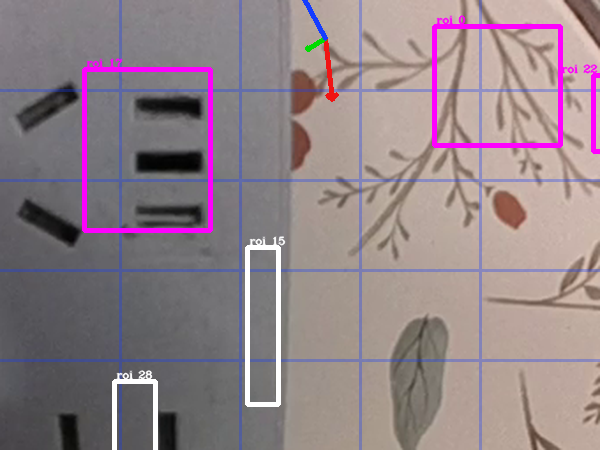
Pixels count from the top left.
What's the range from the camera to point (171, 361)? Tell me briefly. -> Estimated at 7.1 cm.
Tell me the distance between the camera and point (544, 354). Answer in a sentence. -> It's roughly 11.7 cm from the lens.
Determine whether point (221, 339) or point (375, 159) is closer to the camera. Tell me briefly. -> Closer: point (221, 339)
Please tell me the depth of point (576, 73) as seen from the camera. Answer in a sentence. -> The camera is 11.2 cm from point (576, 73).
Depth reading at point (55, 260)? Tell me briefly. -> Maybe 6.6 cm.
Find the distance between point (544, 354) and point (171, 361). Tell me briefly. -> Straight line: 8.1 cm.
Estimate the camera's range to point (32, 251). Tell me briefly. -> Roughly 6.6 cm from the viewpoint.
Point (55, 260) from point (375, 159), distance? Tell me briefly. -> Somewhere around 5.8 cm.
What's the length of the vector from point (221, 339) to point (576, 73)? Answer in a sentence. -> I'd say 8.9 cm.
